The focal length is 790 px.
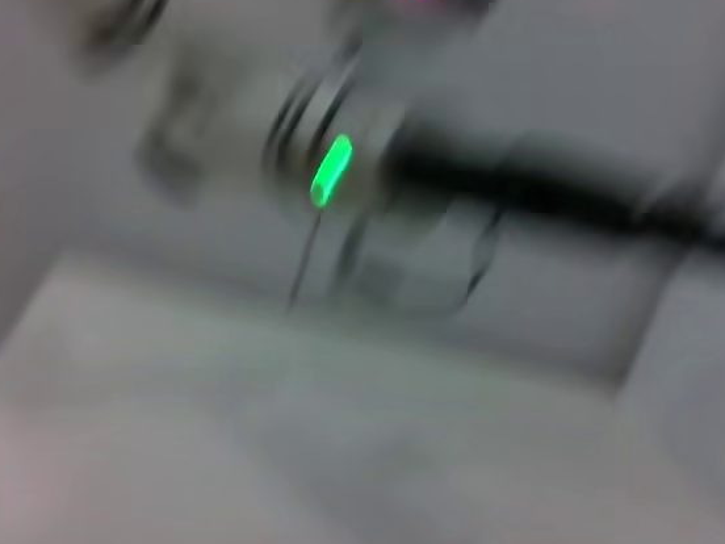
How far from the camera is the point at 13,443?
487 millimetres

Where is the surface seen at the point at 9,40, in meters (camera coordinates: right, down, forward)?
(-0.305, -0.201, 0.702)

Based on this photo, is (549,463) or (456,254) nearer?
(549,463)

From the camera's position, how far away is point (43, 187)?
746 mm

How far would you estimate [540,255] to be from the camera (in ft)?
2.65

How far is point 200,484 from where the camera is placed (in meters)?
0.49

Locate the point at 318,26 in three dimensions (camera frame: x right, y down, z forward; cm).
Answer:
(-3.9, -21.8, 71.3)

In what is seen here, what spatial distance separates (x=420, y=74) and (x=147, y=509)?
0.46 metres

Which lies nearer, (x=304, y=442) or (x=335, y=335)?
(x=304, y=442)

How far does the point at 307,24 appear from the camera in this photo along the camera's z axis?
0.71 m

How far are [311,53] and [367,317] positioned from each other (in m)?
0.27

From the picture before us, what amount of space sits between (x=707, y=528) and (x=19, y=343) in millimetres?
547

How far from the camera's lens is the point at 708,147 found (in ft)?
2.55

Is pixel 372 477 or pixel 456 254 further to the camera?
pixel 456 254

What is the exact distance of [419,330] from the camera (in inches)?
32.45

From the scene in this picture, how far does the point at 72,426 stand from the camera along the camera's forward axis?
0.52 m

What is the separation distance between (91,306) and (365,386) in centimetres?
24.0

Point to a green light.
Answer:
[332,172]
